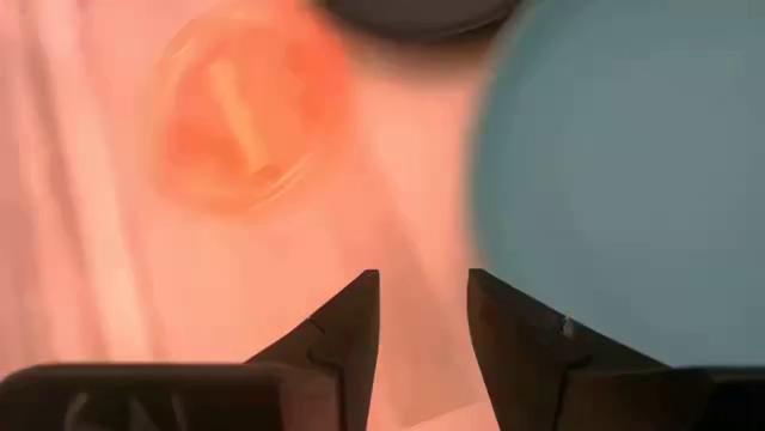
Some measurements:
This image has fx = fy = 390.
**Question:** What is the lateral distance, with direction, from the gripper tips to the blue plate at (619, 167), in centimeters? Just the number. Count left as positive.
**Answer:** -11.5

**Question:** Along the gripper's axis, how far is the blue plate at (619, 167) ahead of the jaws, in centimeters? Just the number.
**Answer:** 10.6

